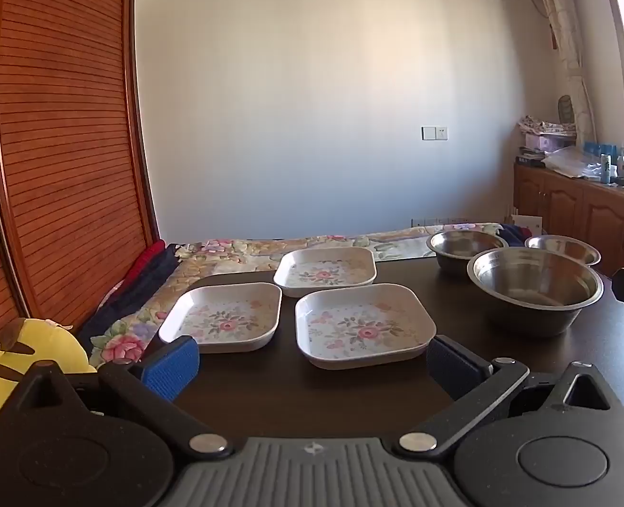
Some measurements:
Range to the floral cover at [236, 251] (meters)?
1.47

Range to the wooden wardrobe at [50, 117] (meters)?
0.72

Range to the point at [559, 209] (meters)?
1.64

Range to the dark table at [293, 398] (meters)?
0.30

